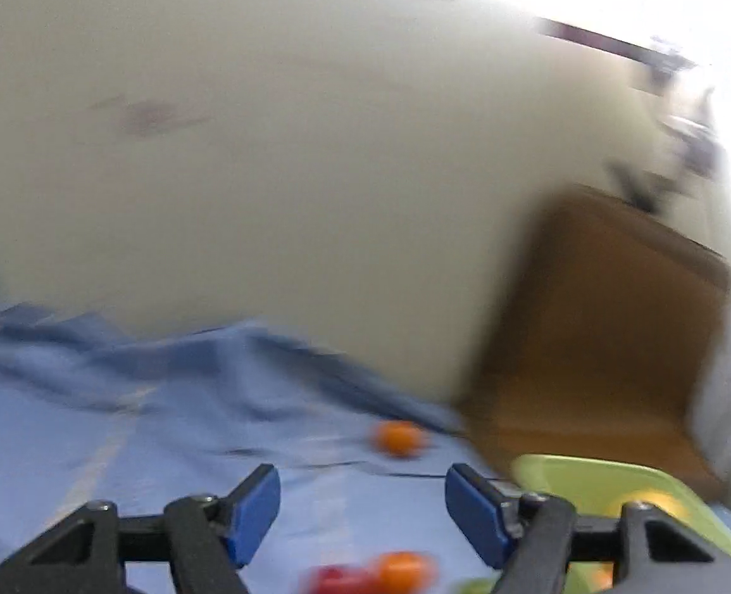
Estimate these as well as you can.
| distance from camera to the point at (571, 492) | 30.4 centimeters. |
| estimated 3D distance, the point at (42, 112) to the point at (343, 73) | 25.7 centimeters. |
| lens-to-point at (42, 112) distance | 31.0 centimeters. |
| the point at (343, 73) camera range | 35.5 centimeters. |
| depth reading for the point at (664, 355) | 48.0 centimeters. |
